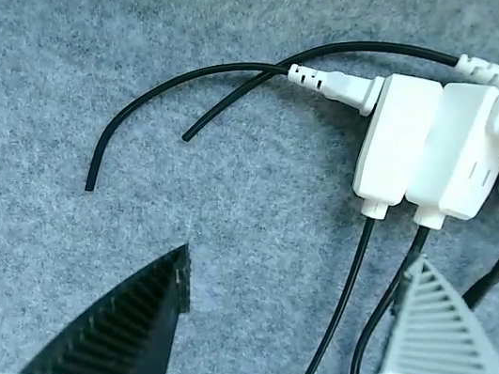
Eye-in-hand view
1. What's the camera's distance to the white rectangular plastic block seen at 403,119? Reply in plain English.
The camera is separated from the white rectangular plastic block seen at 403,119 by 16 cm.
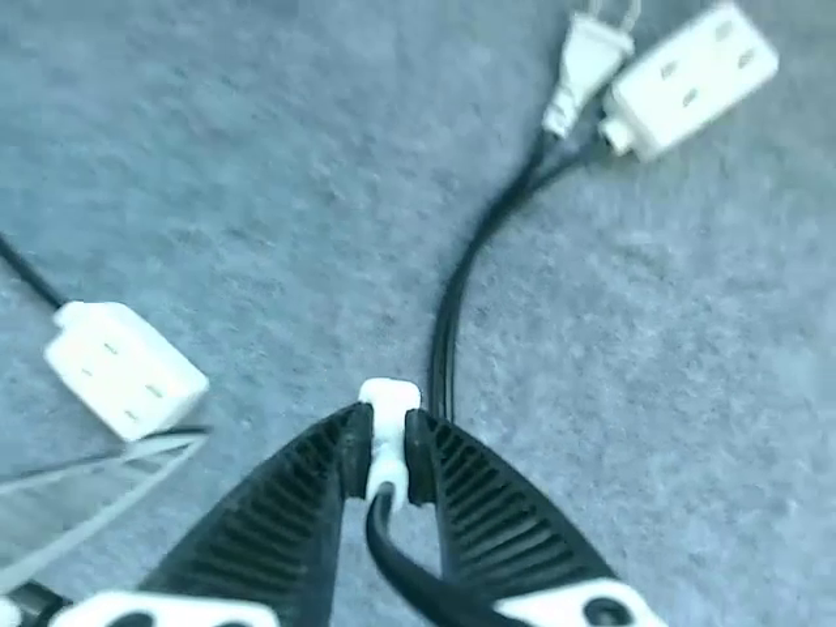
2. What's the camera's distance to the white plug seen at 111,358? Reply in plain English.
The camera is separated from the white plug seen at 111,358 by 20 cm.
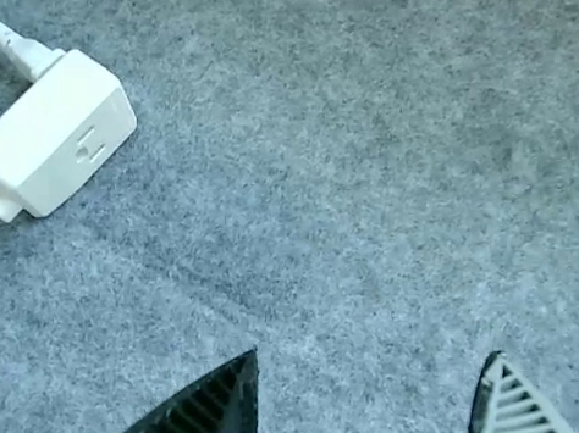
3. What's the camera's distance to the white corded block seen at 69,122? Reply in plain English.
The camera is separated from the white corded block seen at 69,122 by 17 cm.
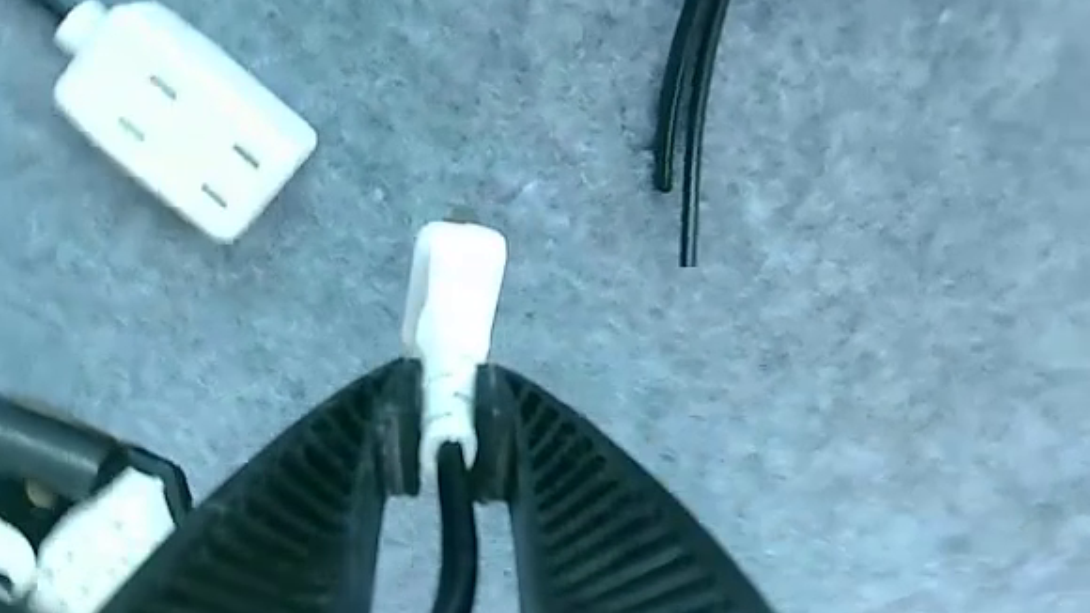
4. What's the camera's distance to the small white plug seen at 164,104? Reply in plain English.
The camera is separated from the small white plug seen at 164,104 by 18 cm.
